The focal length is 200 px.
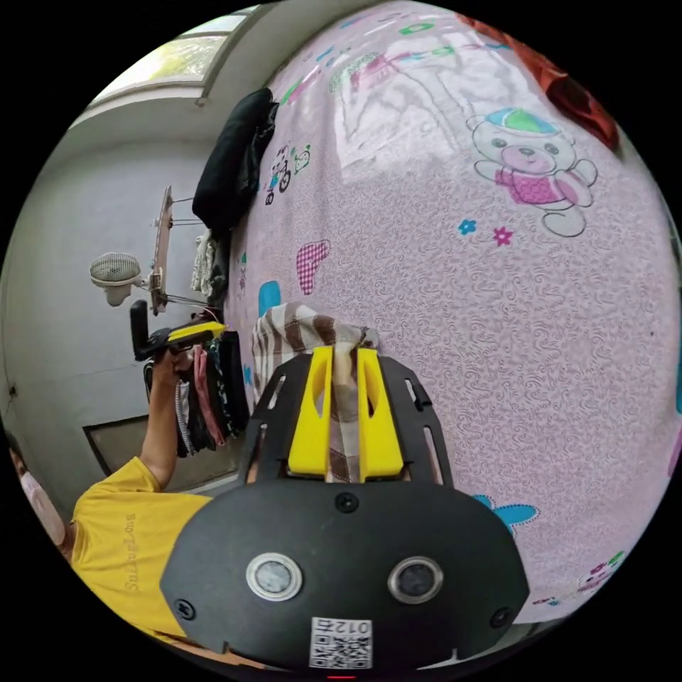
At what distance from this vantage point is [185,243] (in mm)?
1045

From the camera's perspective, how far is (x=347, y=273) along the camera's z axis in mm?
229

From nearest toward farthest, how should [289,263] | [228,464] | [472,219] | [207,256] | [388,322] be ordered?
1. [472,219]
2. [388,322]
3. [289,263]
4. [207,256]
5. [228,464]

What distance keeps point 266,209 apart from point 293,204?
156mm

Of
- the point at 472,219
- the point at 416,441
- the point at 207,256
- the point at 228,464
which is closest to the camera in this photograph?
the point at 416,441

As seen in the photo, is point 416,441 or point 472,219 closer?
point 416,441

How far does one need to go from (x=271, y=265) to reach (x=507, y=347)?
0.435 meters

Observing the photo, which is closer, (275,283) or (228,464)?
(275,283)

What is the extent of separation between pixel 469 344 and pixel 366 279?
12.6cm

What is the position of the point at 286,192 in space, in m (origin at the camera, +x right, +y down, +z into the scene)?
(-0.115, -0.323, 0.333)

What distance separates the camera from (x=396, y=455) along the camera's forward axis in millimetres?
61

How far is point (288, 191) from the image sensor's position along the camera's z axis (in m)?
0.326

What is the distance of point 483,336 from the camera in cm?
12.9

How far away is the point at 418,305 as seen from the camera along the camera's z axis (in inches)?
6.75

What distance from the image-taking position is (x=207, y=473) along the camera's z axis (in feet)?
4.914

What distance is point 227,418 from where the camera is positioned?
2.097 feet

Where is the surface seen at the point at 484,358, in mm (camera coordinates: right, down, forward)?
(111, 8, 130)

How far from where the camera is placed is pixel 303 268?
11.95 inches

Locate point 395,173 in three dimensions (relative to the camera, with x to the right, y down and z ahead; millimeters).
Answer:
(58, -188, 162)

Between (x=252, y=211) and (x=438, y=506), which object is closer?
(x=438, y=506)

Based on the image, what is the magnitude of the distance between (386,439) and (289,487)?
3.8 cm

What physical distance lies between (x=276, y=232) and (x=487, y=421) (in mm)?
471

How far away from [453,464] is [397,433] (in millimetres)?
142
